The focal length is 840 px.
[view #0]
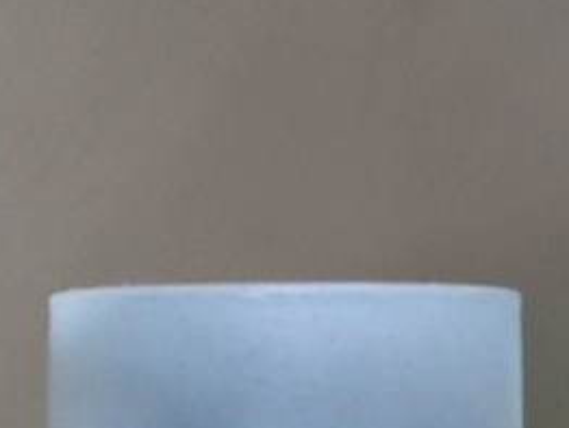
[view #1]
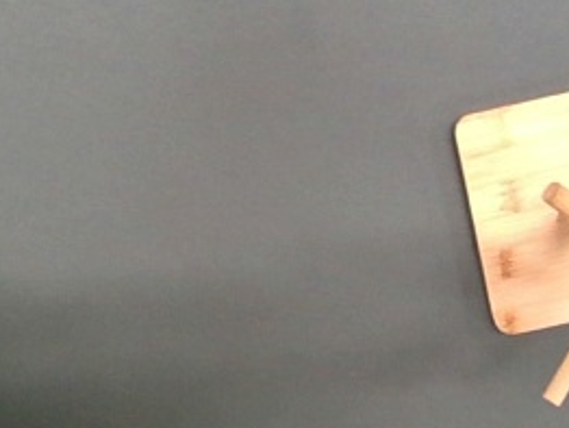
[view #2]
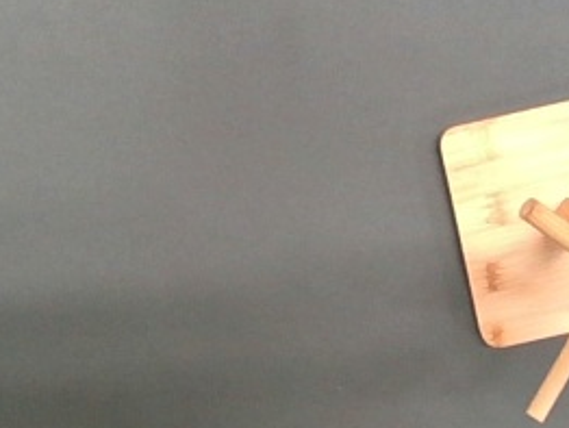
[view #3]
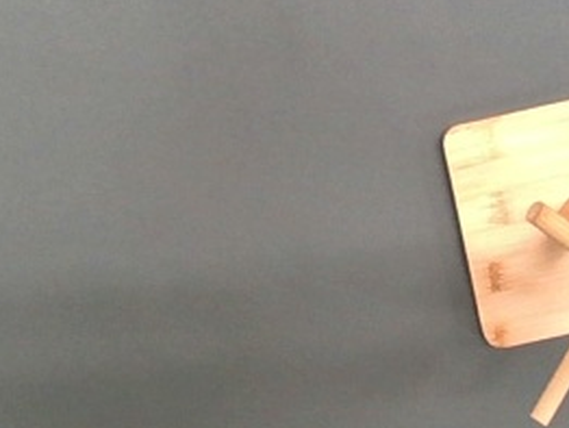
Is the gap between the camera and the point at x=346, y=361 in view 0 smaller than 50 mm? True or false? false
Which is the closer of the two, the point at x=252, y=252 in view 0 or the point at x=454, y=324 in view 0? That would be the point at x=454, y=324 in view 0.
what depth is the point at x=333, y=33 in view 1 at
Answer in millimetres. The point at x=333, y=33 in view 1 sits about 566 mm away.
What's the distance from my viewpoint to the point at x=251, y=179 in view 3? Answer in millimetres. It's about 582 mm away.
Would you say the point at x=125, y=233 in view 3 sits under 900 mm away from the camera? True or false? true
